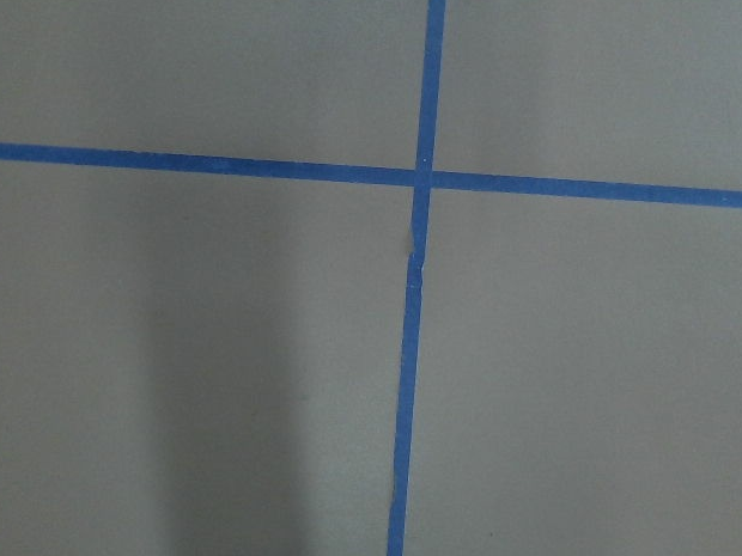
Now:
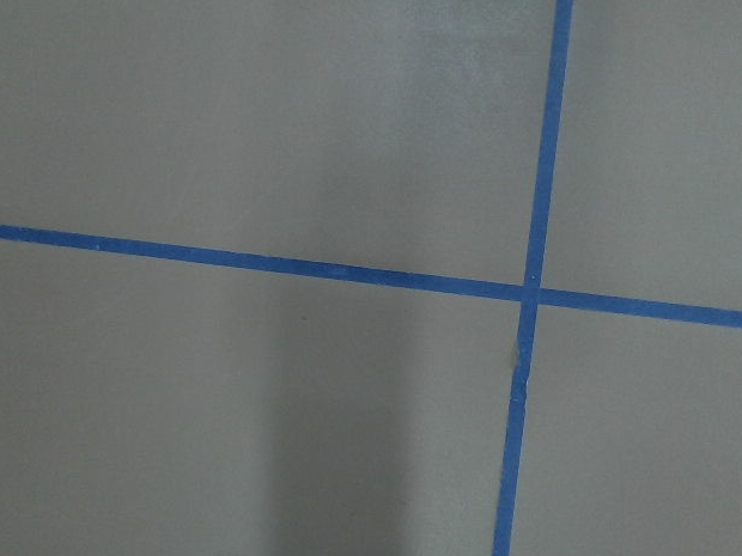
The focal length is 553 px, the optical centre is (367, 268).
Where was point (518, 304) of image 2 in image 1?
[411, 189]
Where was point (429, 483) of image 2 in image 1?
[329, 376]
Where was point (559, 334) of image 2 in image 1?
[452, 217]
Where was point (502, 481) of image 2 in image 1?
[401, 367]
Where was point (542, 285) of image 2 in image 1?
[435, 168]
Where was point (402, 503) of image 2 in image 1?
[304, 399]
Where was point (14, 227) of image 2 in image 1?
out of view
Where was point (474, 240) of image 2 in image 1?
[363, 124]
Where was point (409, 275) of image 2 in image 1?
[297, 165]
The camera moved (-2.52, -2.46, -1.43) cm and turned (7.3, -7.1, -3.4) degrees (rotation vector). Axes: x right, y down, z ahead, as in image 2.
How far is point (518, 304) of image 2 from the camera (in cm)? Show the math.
Same point in image 1: (411, 189)
Lens distortion: small
With the camera's turn undone = (411, 189) rotated by (-7.3, 7.1, 3.4) degrees = (483, 264)
Parallax in y = 264 - 304 = -40 px
Pixels from centre = 264 - 268 = -4 px
Depth = (focal length * move down - pixels from centre * move ahead) / parallax = (553 * (-2.46) - (-4) * (-1.43)) / (-40) = (-1360.38 - 5.72) / (-40) = -1366.1 / (-40) = 34.2 cm
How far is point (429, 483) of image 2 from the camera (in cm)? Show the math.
Same point in image 1: (329, 376)
Lens distortion: small
With the camera's turn undone = (329, 376) rotated by (-7.3, 7.1, 3.4) degrees = (389, 451)
Parallax in x = 389 - 429 = -40 px
Pixels from centre = 389 - 367 = 22 px
Depth = (focal length * move right - pixels from centre * move ahead) / parallax = (553 * (-2.52) - 22 * (-1.43)) / (-40) = (-1393.56 - (-31.46)) / (-40) = -1362.1 / (-40) = 34.1 cm
